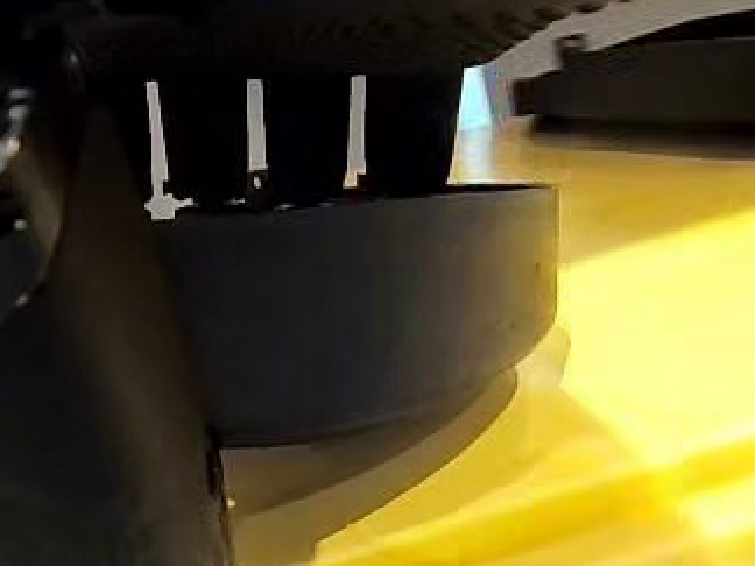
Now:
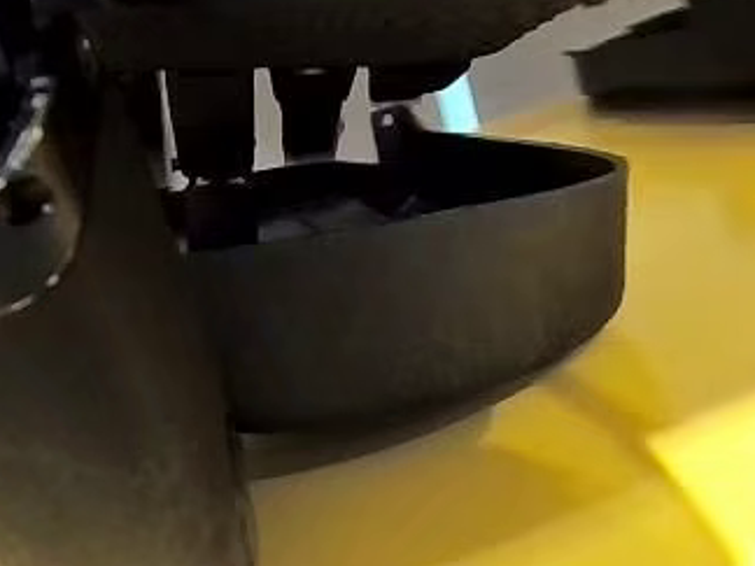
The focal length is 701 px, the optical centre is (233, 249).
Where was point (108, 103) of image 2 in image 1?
on the gripper
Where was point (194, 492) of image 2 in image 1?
on the gripper
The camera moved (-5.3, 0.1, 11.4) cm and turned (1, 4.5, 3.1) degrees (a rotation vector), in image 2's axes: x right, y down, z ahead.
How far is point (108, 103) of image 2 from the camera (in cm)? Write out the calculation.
Same point in image 1: it moves with the camera, so can't triangulate
Estimated depth ≈ 6.2 cm
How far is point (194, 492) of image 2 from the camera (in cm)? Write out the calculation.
Same point in image 1: it moves with the camera, so can't triangulate
Estimated depth ≈ 7.2 cm
